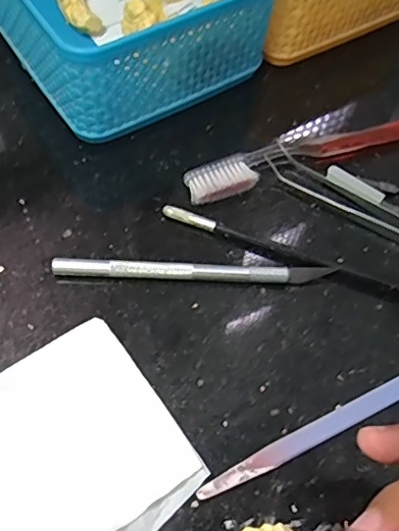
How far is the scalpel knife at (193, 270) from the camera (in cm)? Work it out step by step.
Opposite edges: (51, 267), (325, 275)
Real size parallel to the image plane ≈ 13.5 cm
Size in the image = √((325 − 51)² + (275 − 267)²) = 274 px
Focal length ≈ 570 px
Distance from the camera = focal length × real size / size in the image = 570 × 13.5 / 274 = 28.1 cm
